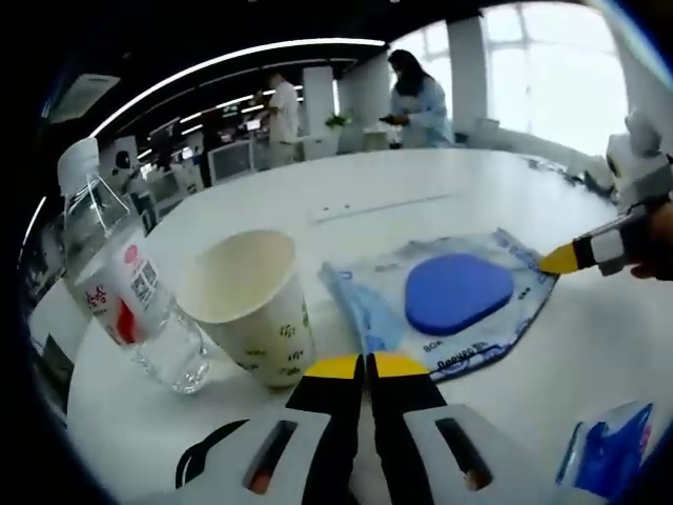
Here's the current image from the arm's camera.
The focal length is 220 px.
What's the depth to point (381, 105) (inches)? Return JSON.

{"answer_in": 147.9}

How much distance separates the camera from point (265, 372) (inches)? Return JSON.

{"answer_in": 4.0}

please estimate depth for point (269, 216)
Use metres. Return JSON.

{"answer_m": 0.358}

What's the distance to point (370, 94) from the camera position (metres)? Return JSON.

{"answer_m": 3.878}

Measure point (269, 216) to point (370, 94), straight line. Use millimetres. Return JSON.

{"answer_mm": 4986}

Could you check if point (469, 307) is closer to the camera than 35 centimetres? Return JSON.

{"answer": true}

